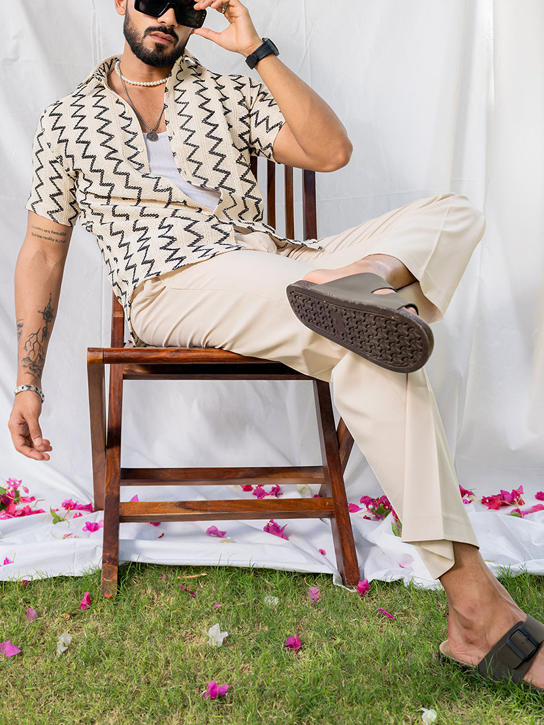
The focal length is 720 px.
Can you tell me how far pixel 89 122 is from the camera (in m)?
1.70

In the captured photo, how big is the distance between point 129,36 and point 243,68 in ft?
1.79

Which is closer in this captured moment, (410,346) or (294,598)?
(410,346)

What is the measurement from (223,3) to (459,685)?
4.84 ft

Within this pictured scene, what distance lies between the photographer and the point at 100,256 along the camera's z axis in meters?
2.25

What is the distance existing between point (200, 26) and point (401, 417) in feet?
3.80

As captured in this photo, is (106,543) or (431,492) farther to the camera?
(106,543)

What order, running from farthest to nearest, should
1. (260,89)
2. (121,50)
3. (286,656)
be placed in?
(121,50) > (260,89) > (286,656)

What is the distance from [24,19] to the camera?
2103 millimetres

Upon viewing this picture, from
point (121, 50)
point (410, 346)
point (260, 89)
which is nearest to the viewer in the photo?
point (410, 346)

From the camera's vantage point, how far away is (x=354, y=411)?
1208mm

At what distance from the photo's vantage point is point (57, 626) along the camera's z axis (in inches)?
56.1

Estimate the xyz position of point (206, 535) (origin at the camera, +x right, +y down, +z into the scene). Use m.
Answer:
(-0.17, 0.44, 1.87)

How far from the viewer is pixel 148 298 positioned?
60.9 inches

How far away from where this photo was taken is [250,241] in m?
1.69

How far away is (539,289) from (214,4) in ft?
4.00

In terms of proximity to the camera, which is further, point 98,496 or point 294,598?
point 98,496

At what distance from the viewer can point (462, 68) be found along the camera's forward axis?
6.80 ft

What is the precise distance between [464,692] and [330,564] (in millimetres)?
539

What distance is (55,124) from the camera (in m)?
1.73

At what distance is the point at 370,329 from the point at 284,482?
79 centimetres

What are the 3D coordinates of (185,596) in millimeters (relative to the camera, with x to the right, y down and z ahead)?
(-182, 494, 1542)

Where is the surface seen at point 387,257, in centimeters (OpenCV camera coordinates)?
(21, -19, 132)
